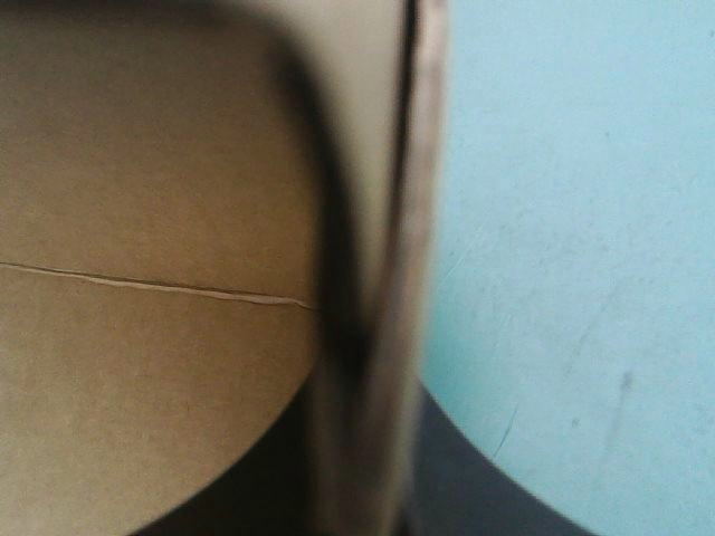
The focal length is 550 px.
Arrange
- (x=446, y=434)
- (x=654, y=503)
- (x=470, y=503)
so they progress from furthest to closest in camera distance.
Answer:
1. (x=654, y=503)
2. (x=446, y=434)
3. (x=470, y=503)

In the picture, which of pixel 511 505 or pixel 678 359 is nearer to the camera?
pixel 511 505

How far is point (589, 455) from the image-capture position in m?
0.309

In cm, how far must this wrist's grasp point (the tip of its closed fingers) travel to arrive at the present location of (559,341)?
22.9

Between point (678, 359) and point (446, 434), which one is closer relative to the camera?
point (446, 434)

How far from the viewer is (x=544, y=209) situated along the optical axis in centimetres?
32.9

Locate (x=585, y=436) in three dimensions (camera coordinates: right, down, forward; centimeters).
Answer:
(12.8, 10.8, 31.1)

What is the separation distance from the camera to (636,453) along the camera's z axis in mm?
307

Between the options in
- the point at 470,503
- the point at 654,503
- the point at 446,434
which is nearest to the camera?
the point at 470,503

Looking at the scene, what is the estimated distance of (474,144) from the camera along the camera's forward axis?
33.9 cm

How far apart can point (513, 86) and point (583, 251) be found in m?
0.109

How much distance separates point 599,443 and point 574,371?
41 mm

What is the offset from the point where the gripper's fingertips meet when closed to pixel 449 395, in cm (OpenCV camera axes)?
(5.3, 5.7, 20.0)

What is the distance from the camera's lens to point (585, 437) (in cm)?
31.1

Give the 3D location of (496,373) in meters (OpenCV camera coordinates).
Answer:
(0.081, 0.076, 0.321)

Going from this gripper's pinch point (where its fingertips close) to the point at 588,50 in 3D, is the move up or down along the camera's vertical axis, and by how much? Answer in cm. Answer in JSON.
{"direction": "up", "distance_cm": 14.8}

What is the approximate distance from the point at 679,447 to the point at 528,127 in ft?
0.650

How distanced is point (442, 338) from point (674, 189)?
159 millimetres

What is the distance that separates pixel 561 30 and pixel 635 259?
0.478 feet

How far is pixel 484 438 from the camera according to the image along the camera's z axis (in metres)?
0.317

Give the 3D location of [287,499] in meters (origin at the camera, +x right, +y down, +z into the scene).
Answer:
(-0.008, 0.031, 0.066)

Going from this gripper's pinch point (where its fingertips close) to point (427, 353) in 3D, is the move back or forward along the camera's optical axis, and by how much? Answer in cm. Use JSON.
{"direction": "forward", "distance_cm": 20.4}

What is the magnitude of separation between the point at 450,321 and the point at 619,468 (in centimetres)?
12.0

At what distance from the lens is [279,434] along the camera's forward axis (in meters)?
0.087

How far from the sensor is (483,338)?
0.324 metres

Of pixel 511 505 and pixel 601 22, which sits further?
pixel 601 22

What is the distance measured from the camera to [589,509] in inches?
12.05
